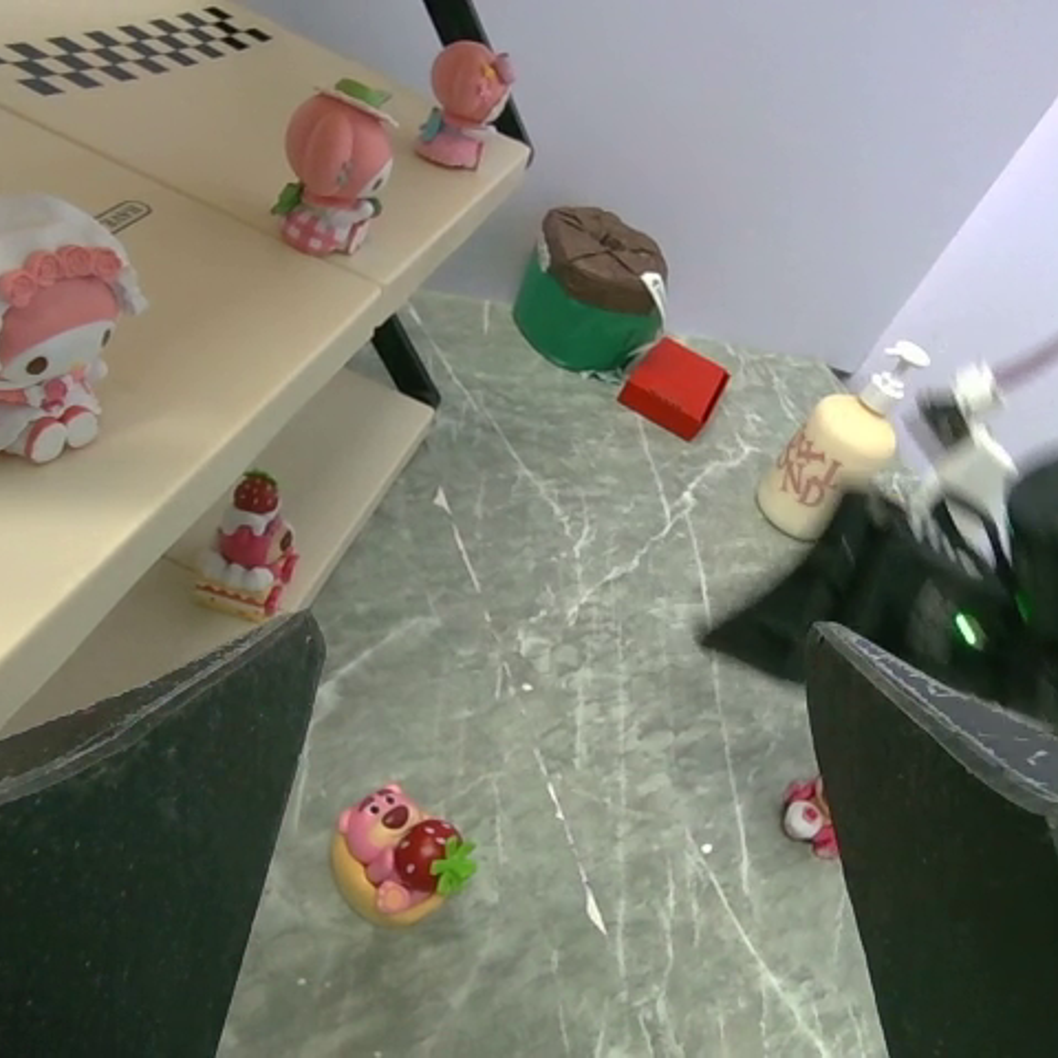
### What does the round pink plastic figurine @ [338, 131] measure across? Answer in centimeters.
Approximately 3.4 centimeters

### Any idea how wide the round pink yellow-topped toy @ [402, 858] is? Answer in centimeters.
Approximately 6.2 centimeters

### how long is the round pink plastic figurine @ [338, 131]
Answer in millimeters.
Approximately 63 millimeters

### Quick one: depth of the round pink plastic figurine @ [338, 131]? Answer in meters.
Approximately 0.304 meters

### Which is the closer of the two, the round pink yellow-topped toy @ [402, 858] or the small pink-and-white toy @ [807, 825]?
The round pink yellow-topped toy

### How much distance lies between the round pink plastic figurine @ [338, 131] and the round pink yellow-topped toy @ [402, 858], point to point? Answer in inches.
Approximately 11.7 inches

